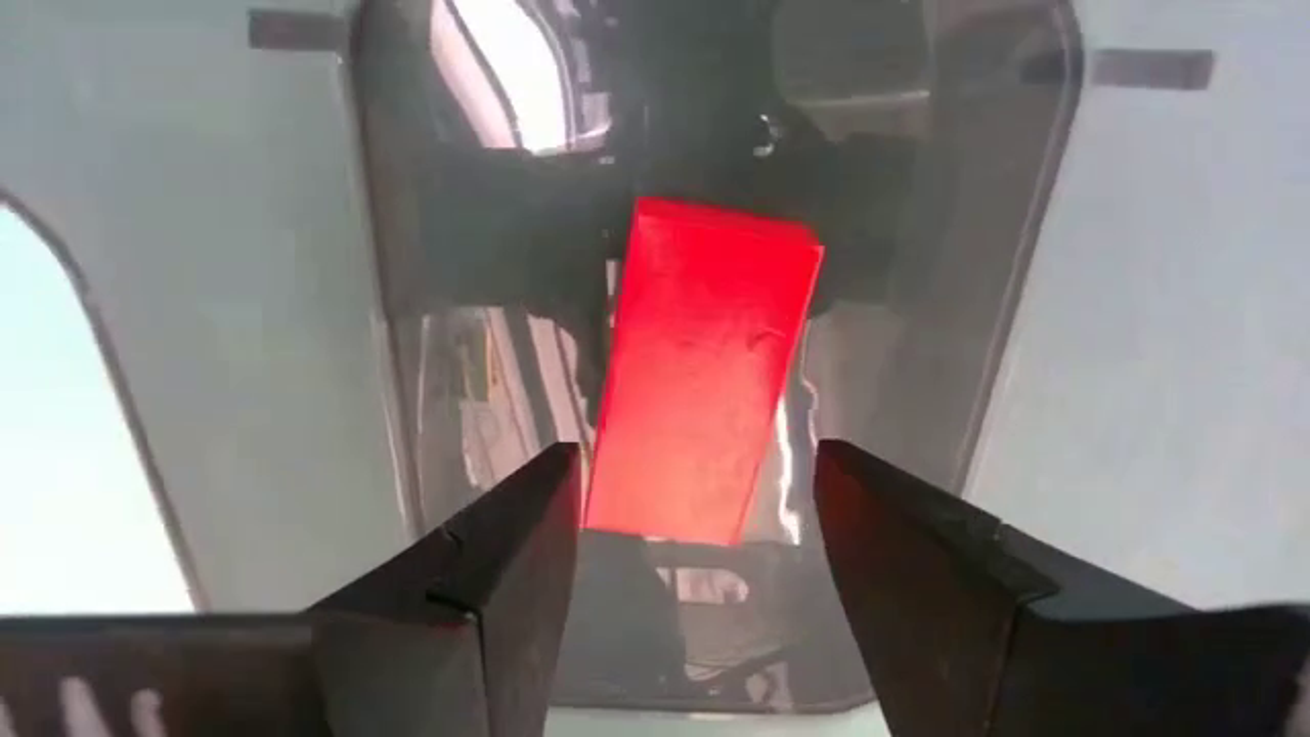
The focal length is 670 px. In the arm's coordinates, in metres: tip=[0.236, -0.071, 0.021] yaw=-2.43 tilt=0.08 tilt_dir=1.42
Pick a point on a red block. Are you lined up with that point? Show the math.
Red block: at (699, 375)
Where the gripper would land: (714, 449)
Gap right in the image ~ -0.003 m
Gap up in the image ~ 0.015 m
Image right, in the arm's axes = (cos(yaw), sin(yaw)) = (cos(-2.43), sin(-2.43)) = (-0.757, -0.653)
Image up, in the arm's axes = (-sin(yaw), cos(yaw)) = (0.653, -0.757)
Move = gap right * image right + gap up * image up = -0.003 * (-0.757, -0.653) + 0.015 * (0.653, -0.757) = (0.012, -0.009) m
Target = tip + move = (0.236, -0.071) + (0.012, -0.009) = (0.248, -0.080) m
Distance to move = sqrt(0.012**2 + (-0.009)**2) = 0.015 m
Lined up (within 0.02 m)? 0.015 < 0.02, so yes
